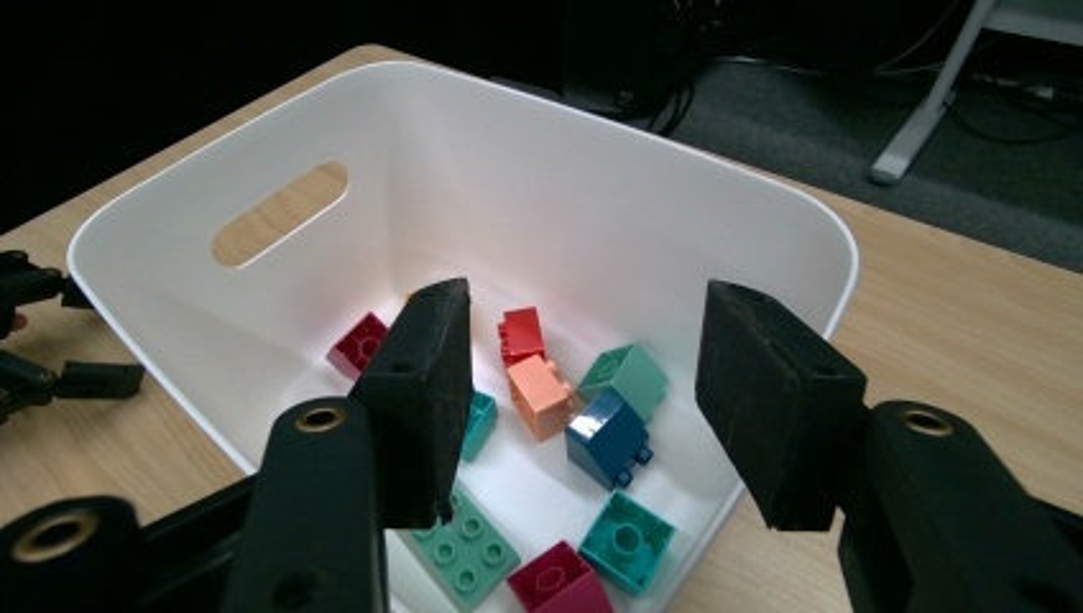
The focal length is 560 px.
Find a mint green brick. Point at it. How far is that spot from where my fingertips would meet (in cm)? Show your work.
Where the fingertips would meet: pixel (583, 348), depth ≈ 11.2 cm
Mint green brick: pixel (463, 552), depth ≈ 24.9 cm
Forward = object depth - fingertip depth = 24.9 - 11.2 = 13.7 cm
Right of the fingertips ≈ -4.3 cm
Down from the fingertips ≈ 10.2 cm
Total distance = sqrt(forward^2 + right^2 + down^2) = sqrt(13.7^2 + (-4.3)^2 + 10.2^2) = 17.6 cm
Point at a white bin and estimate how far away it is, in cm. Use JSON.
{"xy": [512, 195], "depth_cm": 30.3}
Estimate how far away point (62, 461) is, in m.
0.322
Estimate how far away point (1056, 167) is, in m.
1.422
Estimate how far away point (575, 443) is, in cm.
26.6
